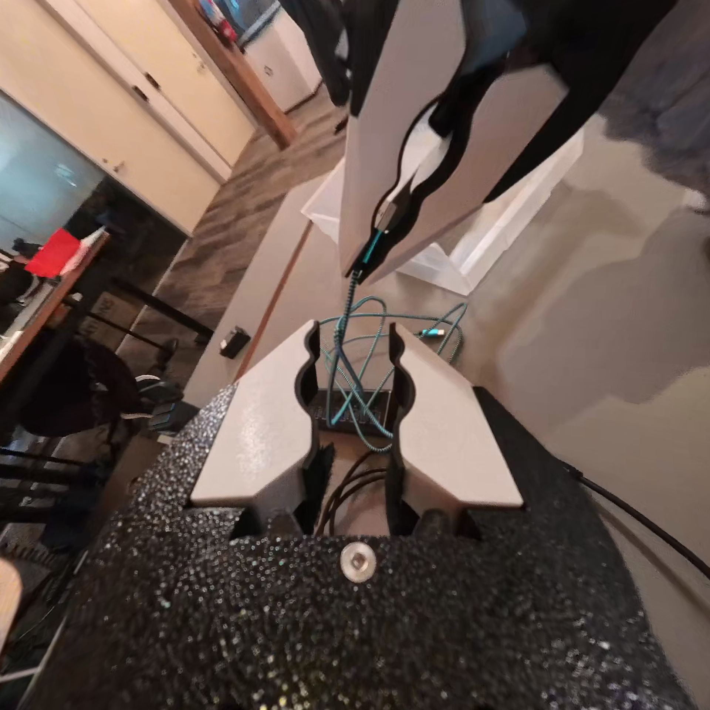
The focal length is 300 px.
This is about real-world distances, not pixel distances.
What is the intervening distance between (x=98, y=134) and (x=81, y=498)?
11.617ft

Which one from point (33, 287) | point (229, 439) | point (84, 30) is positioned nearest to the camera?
point (229, 439)

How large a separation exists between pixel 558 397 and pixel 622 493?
3.09 inches

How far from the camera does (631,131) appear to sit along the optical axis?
0.585ft

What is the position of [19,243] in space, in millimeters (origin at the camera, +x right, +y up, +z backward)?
(-1769, 585, -1568)

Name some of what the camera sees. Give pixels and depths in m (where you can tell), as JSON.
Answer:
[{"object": "teal-and-black braided usb cable", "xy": [358, 368]}, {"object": "pale bench", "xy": [576, 345], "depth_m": 0.271}, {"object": "dark hub", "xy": [351, 412], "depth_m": 0.339}]

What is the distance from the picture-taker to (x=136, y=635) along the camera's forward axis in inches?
1.65

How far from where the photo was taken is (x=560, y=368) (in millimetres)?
270

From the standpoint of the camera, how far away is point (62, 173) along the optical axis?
9.364 feet

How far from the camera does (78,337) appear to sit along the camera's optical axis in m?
1.353

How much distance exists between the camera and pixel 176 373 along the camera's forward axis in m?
2.283

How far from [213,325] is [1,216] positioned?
218.8 cm

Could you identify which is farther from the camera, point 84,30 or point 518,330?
point 84,30

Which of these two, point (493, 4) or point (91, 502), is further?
point (91, 502)

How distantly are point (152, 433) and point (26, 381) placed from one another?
97.2 centimetres

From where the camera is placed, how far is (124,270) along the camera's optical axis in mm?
3307

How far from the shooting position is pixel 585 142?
0.363 meters

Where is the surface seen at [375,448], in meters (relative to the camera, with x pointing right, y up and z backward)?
(0.022, -0.100, -0.318)
